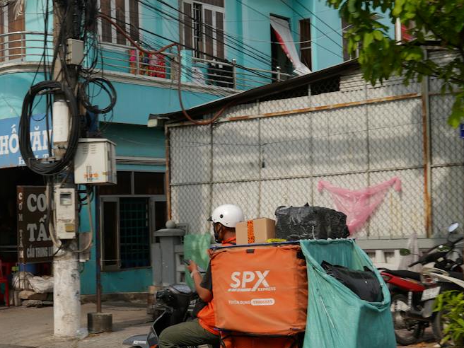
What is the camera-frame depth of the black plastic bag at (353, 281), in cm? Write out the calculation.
Edge pixels: (324, 260), (378, 302)
Physical size across the view ≈ 44.5 cm
Size in the image = √((378 − 324)² + (302 − 260)²) = 68 px
Focal length ≈ 910 px
Distance = focal length × physical size ÷ size in the image = 910 × 44.5 ÷ 68 = 595.5 cm
